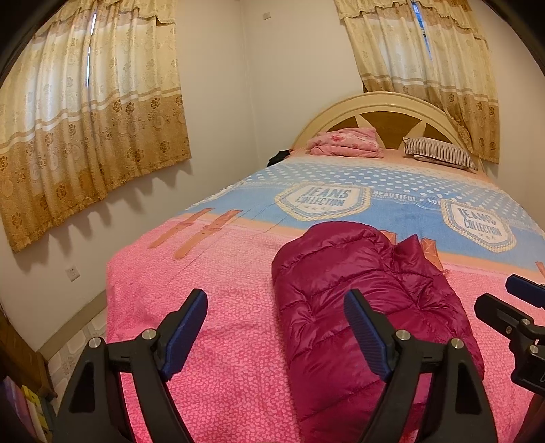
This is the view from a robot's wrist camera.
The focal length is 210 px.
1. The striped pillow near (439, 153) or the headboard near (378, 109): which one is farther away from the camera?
The headboard, I'd say.
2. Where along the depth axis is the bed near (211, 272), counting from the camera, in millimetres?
Looks like 416 mm.
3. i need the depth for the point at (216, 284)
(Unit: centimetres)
The depth is 38.0 cm.
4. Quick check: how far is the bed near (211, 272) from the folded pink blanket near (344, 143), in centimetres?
They're about 137.1 cm apart.
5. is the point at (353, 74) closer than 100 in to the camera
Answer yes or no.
Yes
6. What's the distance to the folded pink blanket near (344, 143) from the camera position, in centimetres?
Close to 137.1 cm.
